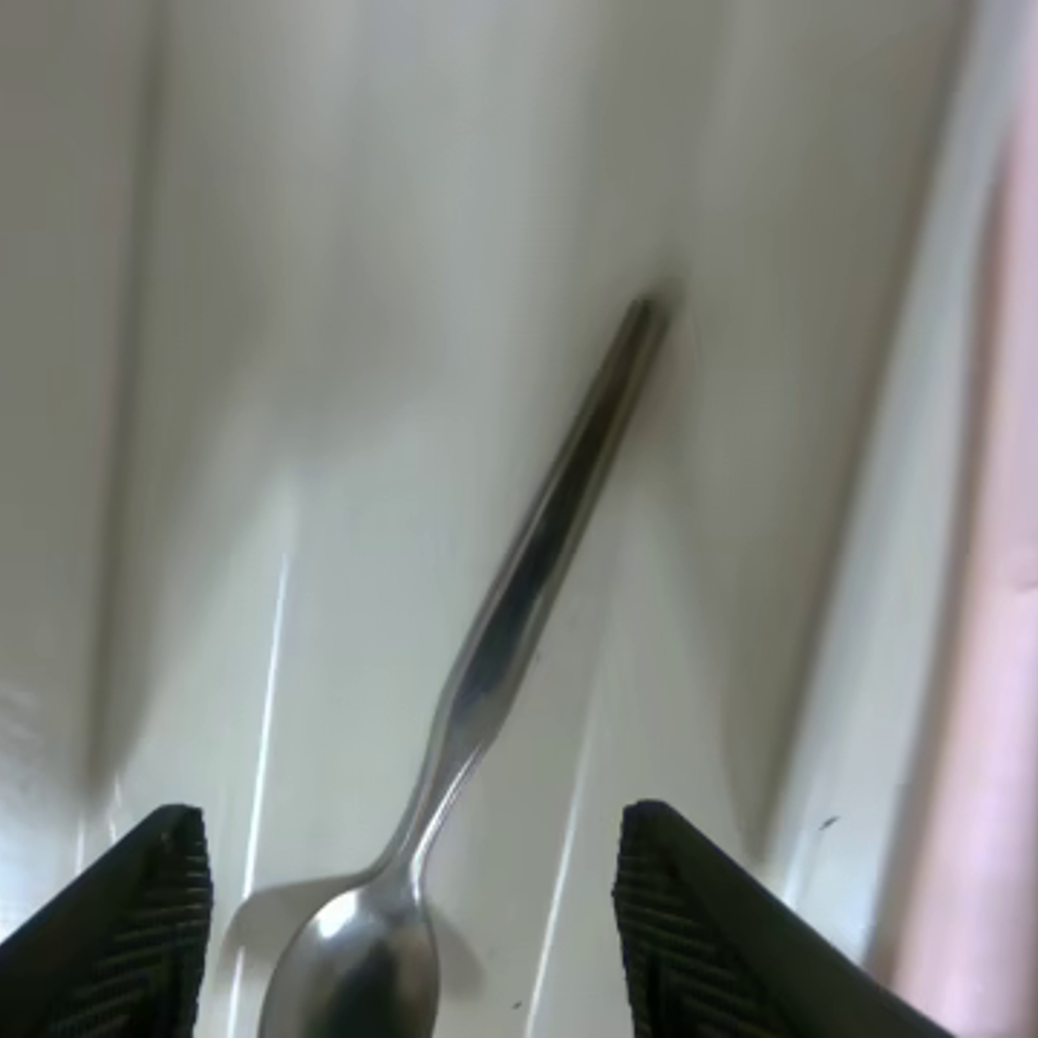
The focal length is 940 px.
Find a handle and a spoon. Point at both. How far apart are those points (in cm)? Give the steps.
Handle: pixel (514, 615), depth ≈ 13.8 cm
Spoon: pixel (353, 984), depth ≈ 15.2 cm
Gap across the image ≈ 6.6 cm
Depth gap = 15.2 - 13.8 = 1.4 cm
Total distance = sqrt(gap across the image^2 + depth gap^2) = sqrt(6.6^2 + 1.4^2) = 6.7 cm
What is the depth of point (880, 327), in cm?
12.6
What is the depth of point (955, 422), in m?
0.128
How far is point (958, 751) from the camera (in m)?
0.137
